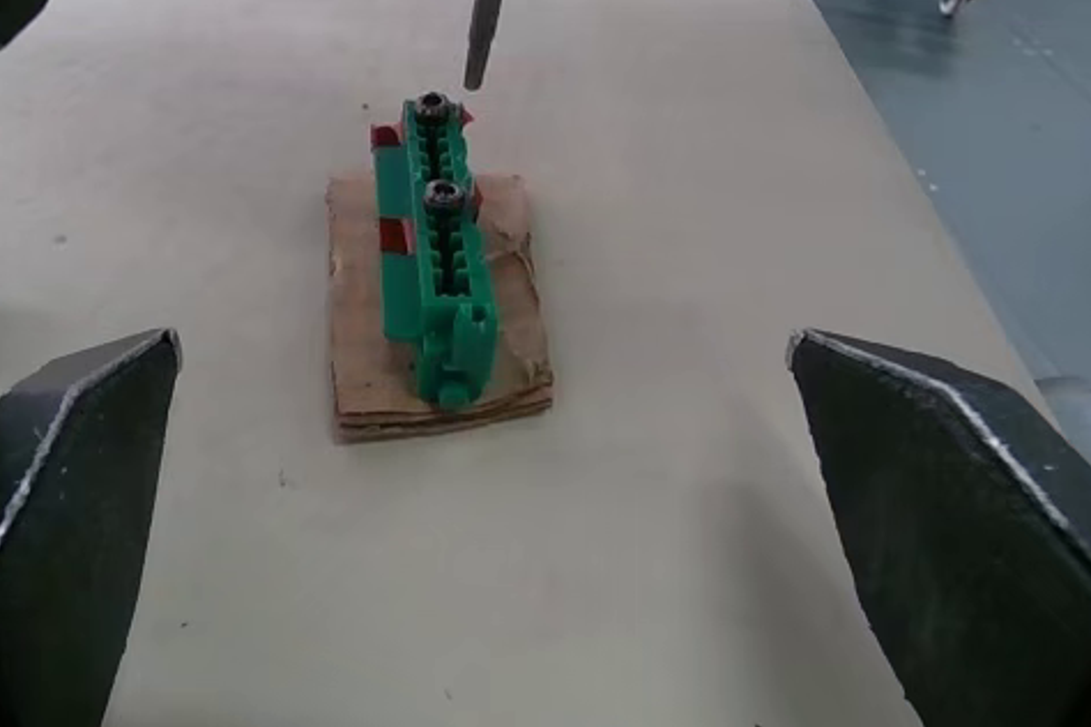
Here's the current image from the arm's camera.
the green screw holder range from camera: 10 cm
